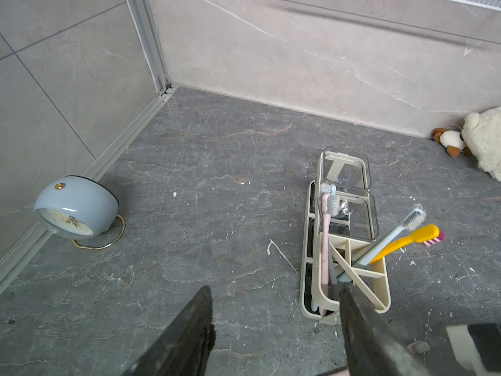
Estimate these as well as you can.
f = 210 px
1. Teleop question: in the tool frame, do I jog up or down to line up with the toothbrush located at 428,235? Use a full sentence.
For pointing at the toothbrush located at 428,235, the required vertical shift in the tool frame is down.
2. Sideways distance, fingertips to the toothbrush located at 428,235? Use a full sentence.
The side-to-side move that centers the gripper on the toothbrush located at 428,235 is 0.142m right.
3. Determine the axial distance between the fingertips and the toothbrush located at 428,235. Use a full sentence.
In the pointing direction, the distance still to close between the jaws and the toothbrush located at 428,235 is 0.091m.
